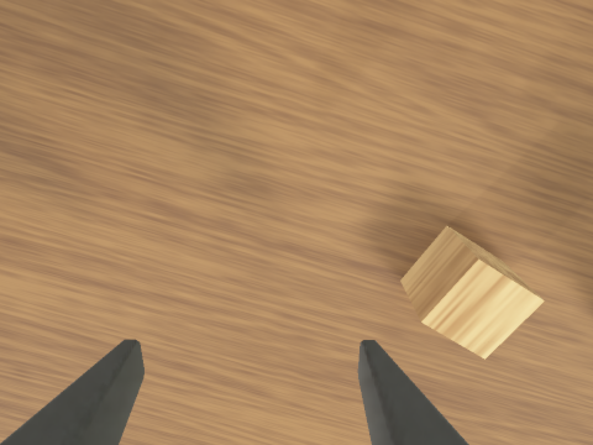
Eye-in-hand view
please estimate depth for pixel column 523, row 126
14.0 centimetres.

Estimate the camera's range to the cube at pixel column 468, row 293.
13.2 centimetres.

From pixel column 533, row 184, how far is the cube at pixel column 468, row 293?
4.8 centimetres.

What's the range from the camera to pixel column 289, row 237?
15.4 centimetres.

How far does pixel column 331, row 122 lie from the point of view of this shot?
13.9 centimetres.

